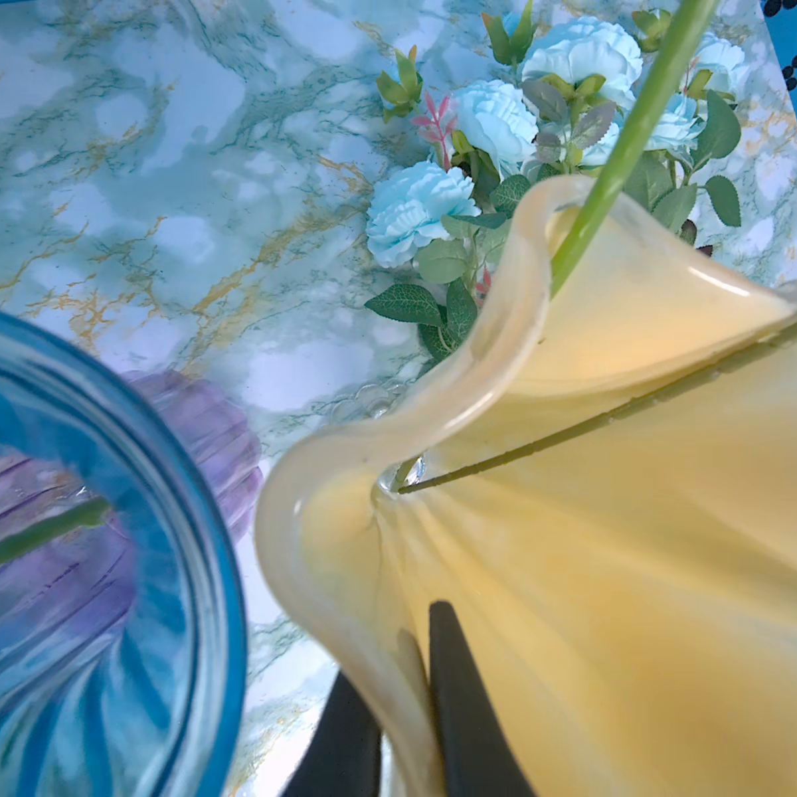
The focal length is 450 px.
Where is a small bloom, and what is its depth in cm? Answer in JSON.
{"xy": [427, 192], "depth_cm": 25.9}
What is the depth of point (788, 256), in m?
0.447
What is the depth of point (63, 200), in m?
0.253
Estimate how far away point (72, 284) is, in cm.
25.1
